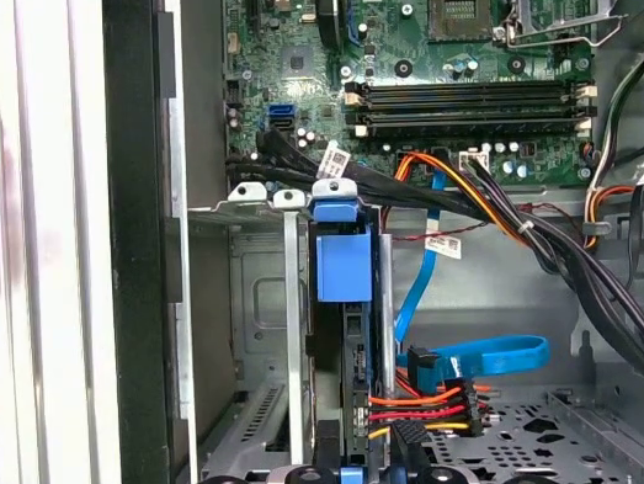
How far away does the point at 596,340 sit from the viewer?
0.919 feet

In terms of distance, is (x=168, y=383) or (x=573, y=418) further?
(x=573, y=418)

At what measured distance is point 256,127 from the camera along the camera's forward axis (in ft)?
1.095

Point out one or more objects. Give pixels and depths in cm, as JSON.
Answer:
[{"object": "grey sheet-metal drive cage", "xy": [260, 312], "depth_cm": 34.9}, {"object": "disk", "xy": [344, 262], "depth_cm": 19.1}]

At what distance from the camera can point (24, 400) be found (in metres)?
0.365

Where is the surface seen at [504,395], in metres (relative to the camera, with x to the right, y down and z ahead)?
(0.129, 0.109, 0.340)

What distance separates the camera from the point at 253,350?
13.73 inches

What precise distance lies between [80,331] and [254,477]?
21.6 centimetres

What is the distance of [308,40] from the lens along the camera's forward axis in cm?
33.3

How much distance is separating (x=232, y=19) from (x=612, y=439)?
0.353m

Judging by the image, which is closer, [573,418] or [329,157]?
[329,157]

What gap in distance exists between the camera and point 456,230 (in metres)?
0.283

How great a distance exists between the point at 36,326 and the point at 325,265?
0.923ft

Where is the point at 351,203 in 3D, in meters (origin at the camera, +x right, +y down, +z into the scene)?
(0.012, -0.015, 0.191)

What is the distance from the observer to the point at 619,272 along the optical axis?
0.272m

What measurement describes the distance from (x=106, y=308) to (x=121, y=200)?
8.32 inches

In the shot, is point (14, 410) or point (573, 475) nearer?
point (573, 475)

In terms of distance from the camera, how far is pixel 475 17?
0.325 m
